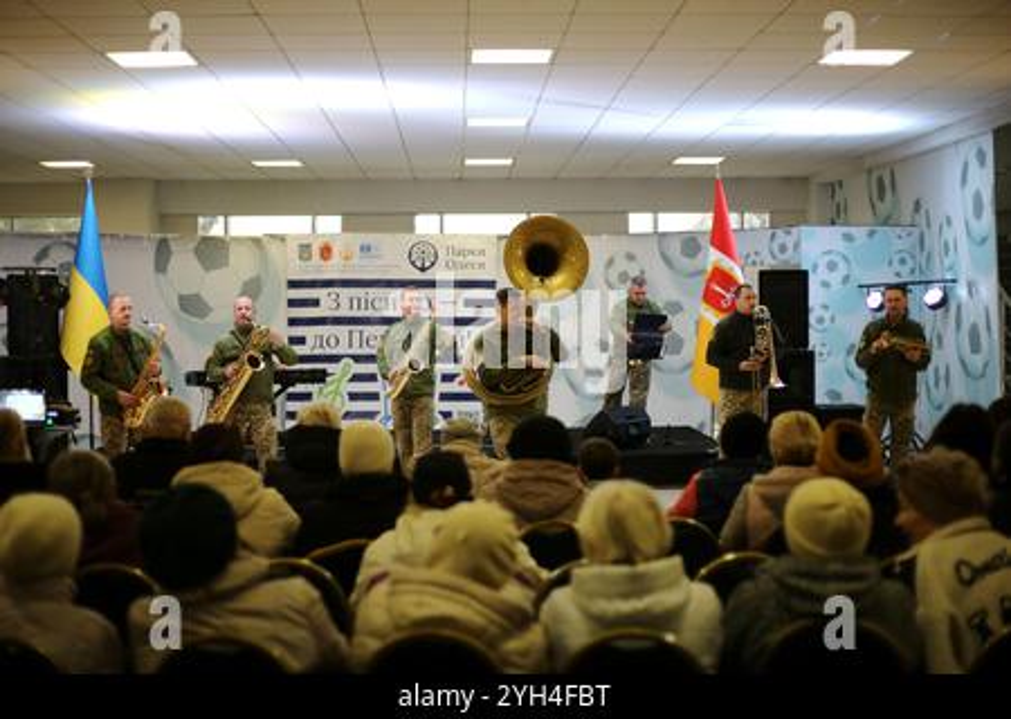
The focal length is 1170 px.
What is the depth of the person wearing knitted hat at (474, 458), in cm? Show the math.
Edge pixels: (447, 420), (490, 480)
Physical size ≈ 32.8 cm
Size in the image = sqrt((490 - 447)^2 + (480 - 420)^2) = 74 px
Depth = focal length * physical size / size in the image = 1170 * 32.8 / 74 = 518.6 cm
